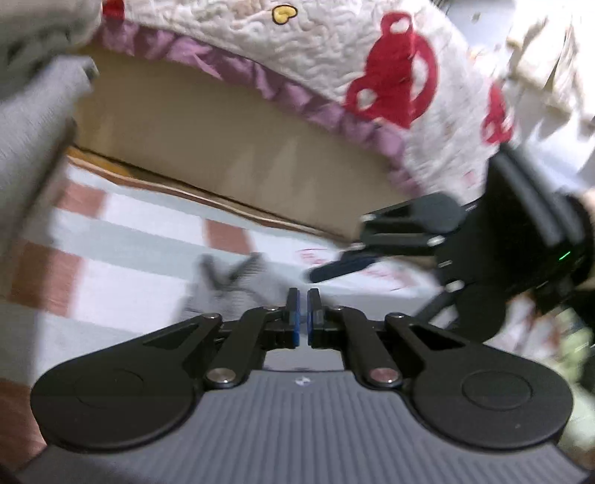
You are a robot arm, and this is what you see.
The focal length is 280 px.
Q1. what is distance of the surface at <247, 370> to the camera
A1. Around 6.6 cm.

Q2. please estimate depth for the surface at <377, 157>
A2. It's about 43.3 cm away.

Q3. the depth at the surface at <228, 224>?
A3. It's 37.2 cm away.

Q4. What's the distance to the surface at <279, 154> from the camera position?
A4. Around 42.6 cm.

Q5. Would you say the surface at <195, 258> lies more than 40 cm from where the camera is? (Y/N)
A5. N.

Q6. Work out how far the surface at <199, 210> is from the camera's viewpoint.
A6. It's roughly 36.4 cm from the lens.

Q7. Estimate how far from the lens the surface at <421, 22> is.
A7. 39.3 cm from the camera.

